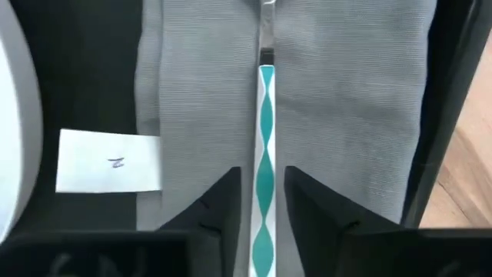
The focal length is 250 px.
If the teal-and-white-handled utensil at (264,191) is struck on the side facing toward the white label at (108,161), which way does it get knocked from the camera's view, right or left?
Right.

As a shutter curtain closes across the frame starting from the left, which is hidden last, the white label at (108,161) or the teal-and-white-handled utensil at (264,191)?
The teal-and-white-handled utensil.

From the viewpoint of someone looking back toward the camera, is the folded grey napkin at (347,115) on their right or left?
Left.

